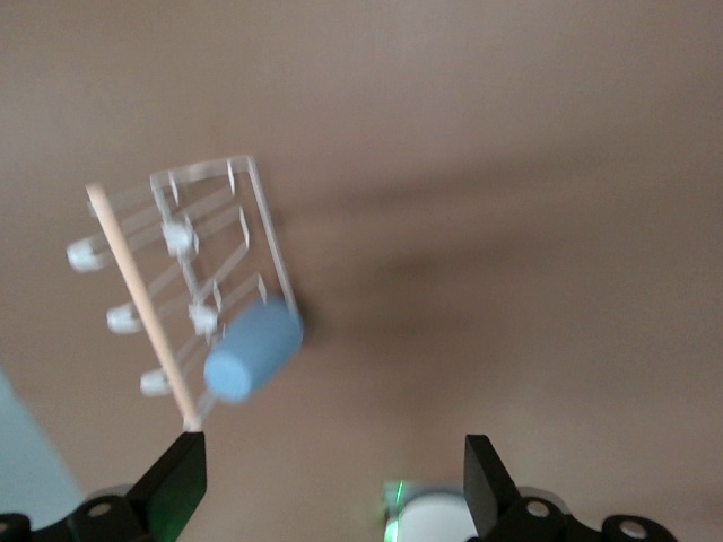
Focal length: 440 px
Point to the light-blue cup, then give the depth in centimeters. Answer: (253, 351), 47cm
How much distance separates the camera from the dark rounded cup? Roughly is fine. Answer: I don't see any dark rounded cup in this image.
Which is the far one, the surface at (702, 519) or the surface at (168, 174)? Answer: the surface at (702, 519)
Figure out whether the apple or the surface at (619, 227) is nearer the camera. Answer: I don't see any apple in this image.
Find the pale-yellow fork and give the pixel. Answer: No pale-yellow fork in view, so I can't say.
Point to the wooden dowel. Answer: (136, 299)
